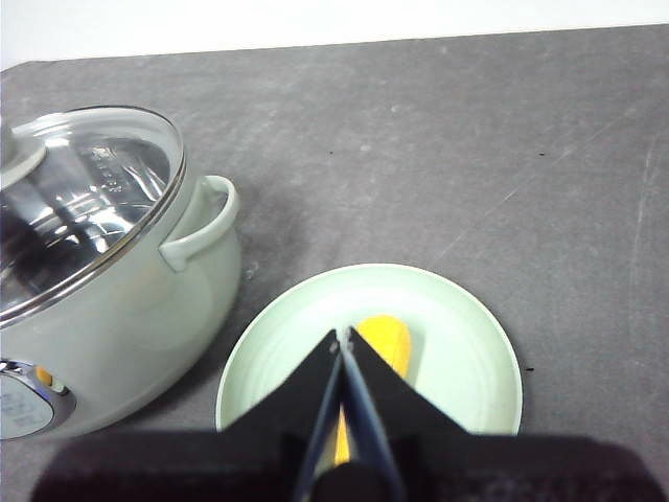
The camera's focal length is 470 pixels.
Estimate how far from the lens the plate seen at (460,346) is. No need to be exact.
34 cm
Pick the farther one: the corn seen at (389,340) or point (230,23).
point (230,23)
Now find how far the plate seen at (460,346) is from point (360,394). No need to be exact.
26 cm
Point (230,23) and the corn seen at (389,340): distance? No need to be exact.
69 cm
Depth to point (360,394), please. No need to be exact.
10 cm
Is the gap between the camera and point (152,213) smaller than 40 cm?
yes
